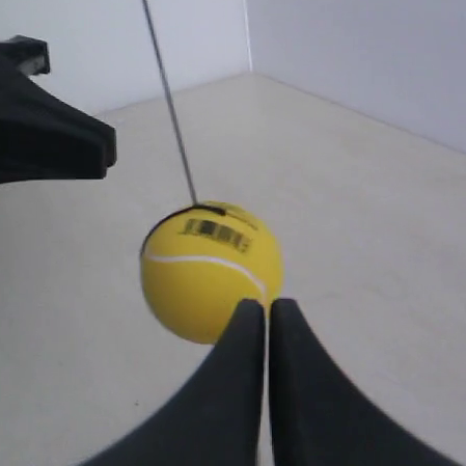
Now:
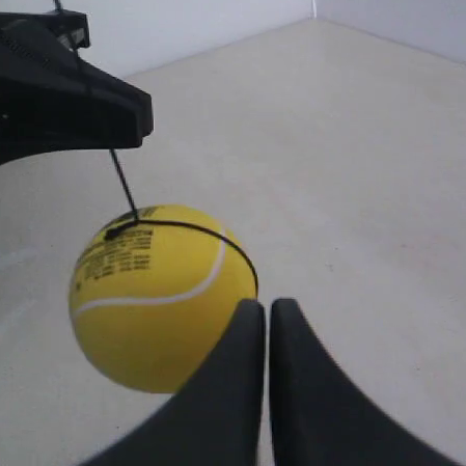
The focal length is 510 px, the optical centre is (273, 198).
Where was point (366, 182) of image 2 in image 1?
[301, 230]
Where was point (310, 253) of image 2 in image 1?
hidden
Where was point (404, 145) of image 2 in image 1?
[334, 196]
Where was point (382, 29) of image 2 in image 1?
[313, 86]
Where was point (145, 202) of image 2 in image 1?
[87, 252]
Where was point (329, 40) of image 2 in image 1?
[265, 93]
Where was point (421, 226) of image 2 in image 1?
[350, 273]
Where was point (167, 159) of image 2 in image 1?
[109, 207]
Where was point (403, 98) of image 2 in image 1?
[332, 151]
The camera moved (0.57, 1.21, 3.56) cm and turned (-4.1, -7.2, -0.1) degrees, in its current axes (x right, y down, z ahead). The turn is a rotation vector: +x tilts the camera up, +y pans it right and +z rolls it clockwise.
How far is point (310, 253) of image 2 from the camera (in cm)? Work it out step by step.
Match in image 1: hidden, so can't triangulate
Depth ≈ 43.2 cm
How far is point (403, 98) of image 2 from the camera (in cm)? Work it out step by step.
Match in image 1: (332, 151)
Lens distortion: small
With the camera's turn undone = (332, 151) rotated by (4.1, 7.2, 0.1) degrees = (399, 112)
Shift in y = 112 − 98 = 14 px
Pixels from centre = 112 − 198 = -86 px
Depth = (focal length × move down − pixels from centre × move ahead) / shift = (510 × 1.21 − (-86) × 3.56) / 14 = (617.1 − (-306.16)) / 14 = 923.26 / 14 = 65.9 cm
